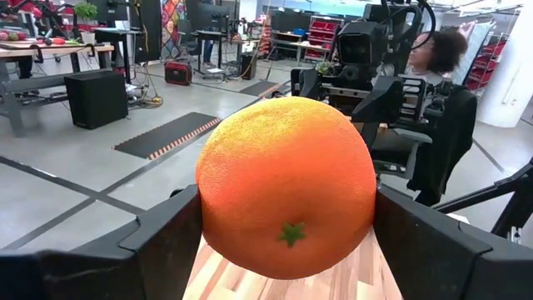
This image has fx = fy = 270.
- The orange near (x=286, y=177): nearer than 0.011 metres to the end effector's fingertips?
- No
